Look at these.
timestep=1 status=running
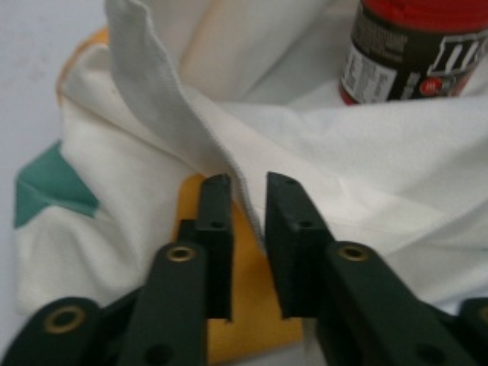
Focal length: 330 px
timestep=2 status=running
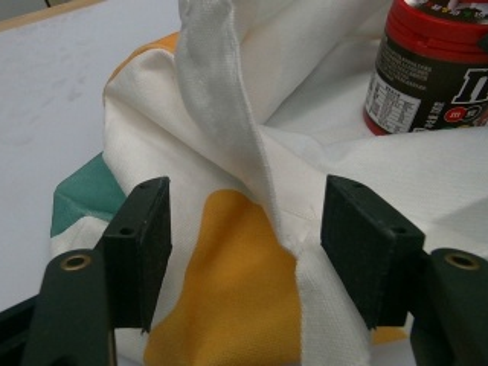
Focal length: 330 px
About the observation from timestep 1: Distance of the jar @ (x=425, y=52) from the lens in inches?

6.1 inches

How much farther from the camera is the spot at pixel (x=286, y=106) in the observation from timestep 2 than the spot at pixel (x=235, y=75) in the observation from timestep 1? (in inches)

1.6 inches

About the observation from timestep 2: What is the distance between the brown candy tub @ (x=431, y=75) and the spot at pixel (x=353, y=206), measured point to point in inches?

4.5 inches

